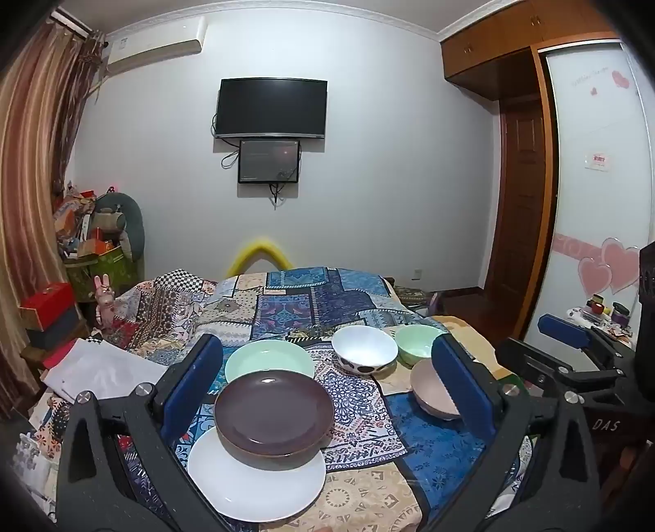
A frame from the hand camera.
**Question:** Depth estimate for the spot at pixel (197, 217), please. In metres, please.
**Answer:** about 1.54 metres

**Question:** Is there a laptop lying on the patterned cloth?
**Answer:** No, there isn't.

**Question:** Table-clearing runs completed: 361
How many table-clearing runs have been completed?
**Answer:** 361 table-clearing runs have been completed.

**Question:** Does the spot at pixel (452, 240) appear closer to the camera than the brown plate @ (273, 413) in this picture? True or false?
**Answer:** false

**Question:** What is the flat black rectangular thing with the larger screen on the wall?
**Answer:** It is a television.

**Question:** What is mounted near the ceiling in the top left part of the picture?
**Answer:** It is a white air conditioner.

